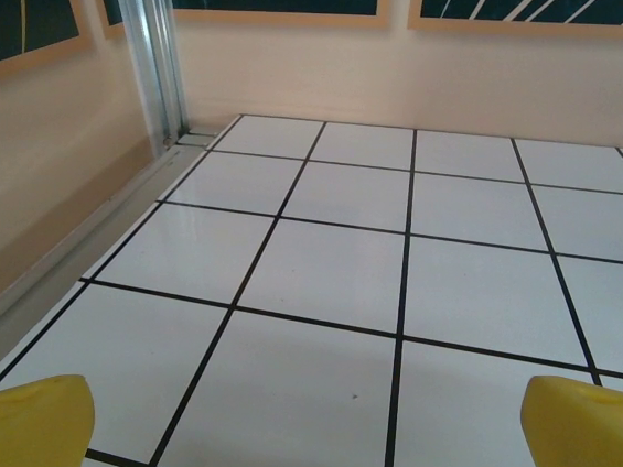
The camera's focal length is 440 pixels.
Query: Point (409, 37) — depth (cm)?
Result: approx. 43.2 centimeters
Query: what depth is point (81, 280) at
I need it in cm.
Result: approx. 27.9 centimeters
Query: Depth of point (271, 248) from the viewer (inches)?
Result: approx. 12.2 inches
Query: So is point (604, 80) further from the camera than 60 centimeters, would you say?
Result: no
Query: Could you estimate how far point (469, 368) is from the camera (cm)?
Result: approx. 22.8 centimeters
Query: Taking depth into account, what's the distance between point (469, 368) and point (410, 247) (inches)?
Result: approx. 4.1 inches
